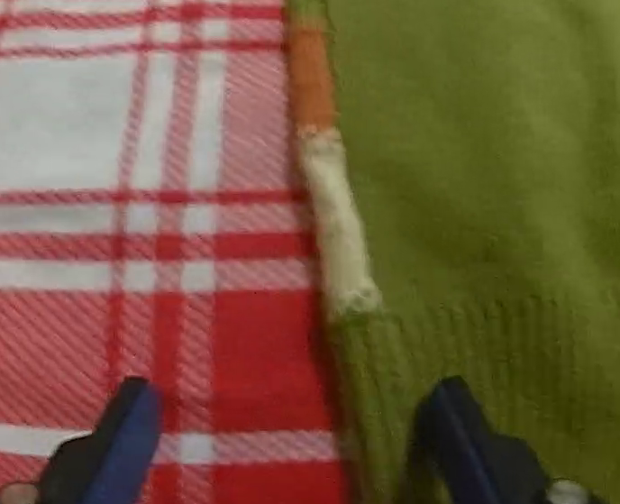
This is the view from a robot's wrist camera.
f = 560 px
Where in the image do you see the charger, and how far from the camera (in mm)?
The camera can't see the charger from here.
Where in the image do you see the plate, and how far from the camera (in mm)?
There isn't a plate in this view.
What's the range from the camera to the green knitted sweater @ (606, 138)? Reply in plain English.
The camera is 145 millimeters from the green knitted sweater @ (606, 138).
